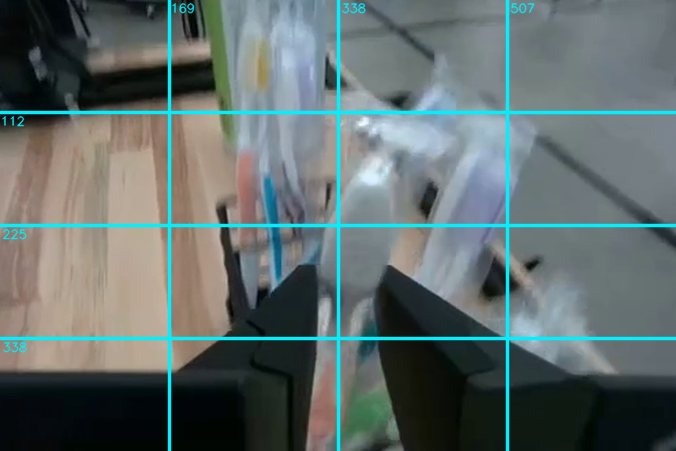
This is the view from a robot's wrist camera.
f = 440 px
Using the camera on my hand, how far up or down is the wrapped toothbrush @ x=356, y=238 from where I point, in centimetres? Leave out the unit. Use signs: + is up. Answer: +1.5
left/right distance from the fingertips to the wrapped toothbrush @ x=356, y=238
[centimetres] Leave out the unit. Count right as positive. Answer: +0.1
